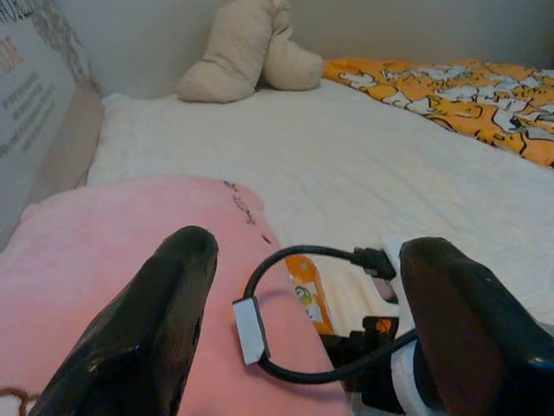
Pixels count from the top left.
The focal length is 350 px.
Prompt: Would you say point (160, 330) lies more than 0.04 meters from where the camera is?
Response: Yes.

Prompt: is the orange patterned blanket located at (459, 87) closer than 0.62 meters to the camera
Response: No.

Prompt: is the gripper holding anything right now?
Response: no, the black fingers are open and don't seem to be gripping anything.

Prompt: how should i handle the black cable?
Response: lift it gently and avoid yanking or sharply bending it near the connector.

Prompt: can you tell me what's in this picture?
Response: two black gripper fingers are over a bed with a white sheet, a pink cushion, a black cable with a pale tag, a beige stuffed item and an orange patterned fabric.

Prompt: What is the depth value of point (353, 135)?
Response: 0.78 meters.

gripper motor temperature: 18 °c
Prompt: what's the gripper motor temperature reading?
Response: the gripper motor is reading 18 °c.

